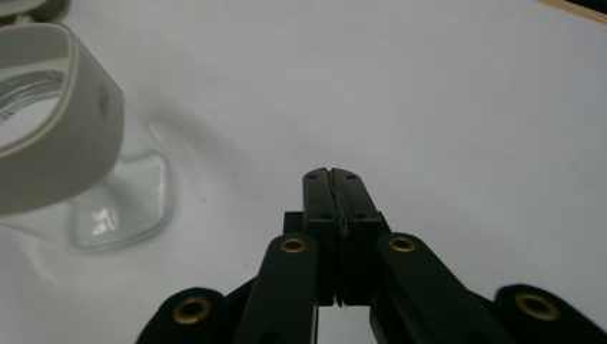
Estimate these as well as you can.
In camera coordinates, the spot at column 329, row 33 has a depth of 28 centimetres.
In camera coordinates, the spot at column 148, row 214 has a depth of 20 centimetres.
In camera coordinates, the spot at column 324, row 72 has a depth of 26 centimetres.
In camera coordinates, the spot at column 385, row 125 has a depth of 23 centimetres.
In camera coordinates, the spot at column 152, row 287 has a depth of 18 centimetres.
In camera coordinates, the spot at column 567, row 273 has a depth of 18 centimetres.
